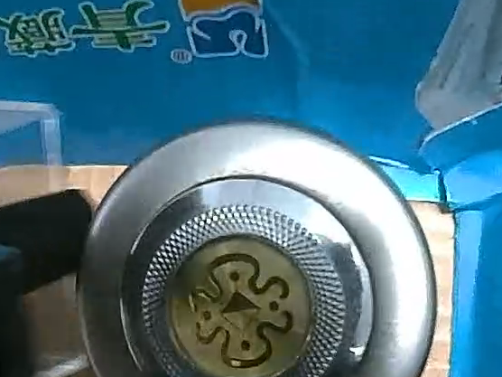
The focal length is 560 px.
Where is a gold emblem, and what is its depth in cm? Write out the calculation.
Location: (238, 302)
Opposite edges: (169, 309), (310, 309)
Size in the image = 310 - 169 = 141 px
True size ~ 2.5 cm
Distance = focal length * true size / size in the image = 560 * 2.5 / 141 = 9.9 cm
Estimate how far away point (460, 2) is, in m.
0.09
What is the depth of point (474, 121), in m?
0.12
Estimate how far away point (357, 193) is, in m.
0.09
